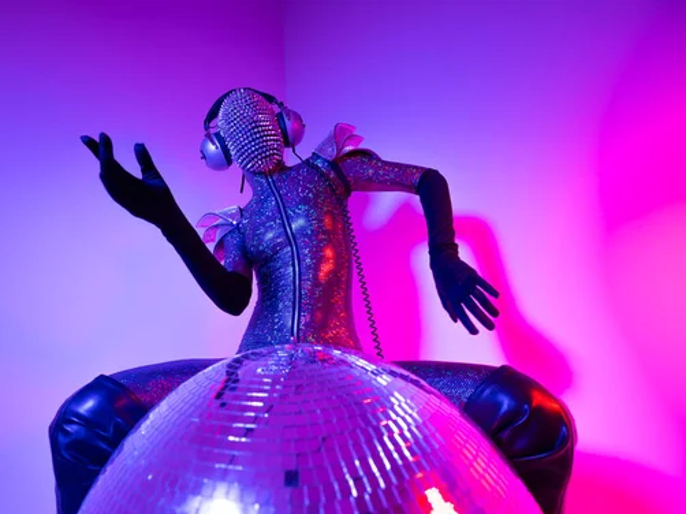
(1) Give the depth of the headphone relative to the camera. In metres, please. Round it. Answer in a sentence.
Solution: The camera's distance to the headphone comes out to 1.3 m.
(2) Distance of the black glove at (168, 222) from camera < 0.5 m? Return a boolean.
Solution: false
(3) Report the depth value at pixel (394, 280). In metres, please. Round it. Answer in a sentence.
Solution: Relative to the camera, pixel (394, 280) sits at a depth of 1.6 m.
